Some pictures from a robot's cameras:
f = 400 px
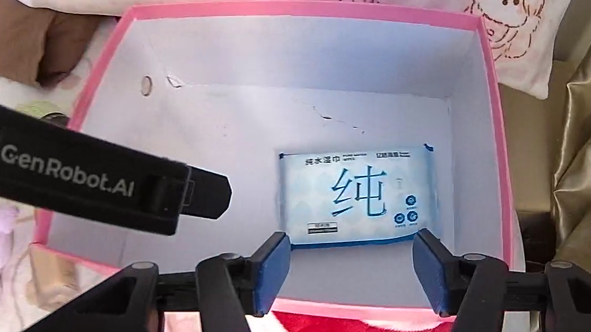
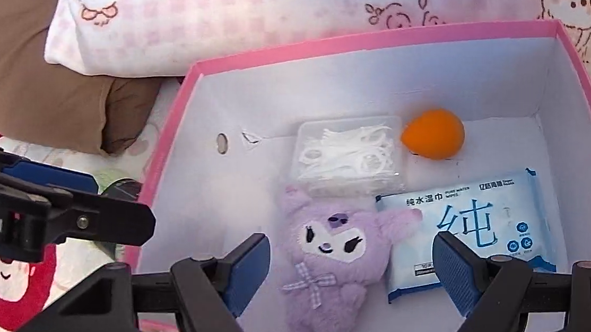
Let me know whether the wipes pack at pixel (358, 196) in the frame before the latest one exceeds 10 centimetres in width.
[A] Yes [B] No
B
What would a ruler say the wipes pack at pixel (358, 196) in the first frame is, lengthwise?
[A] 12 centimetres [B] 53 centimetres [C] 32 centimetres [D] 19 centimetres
A
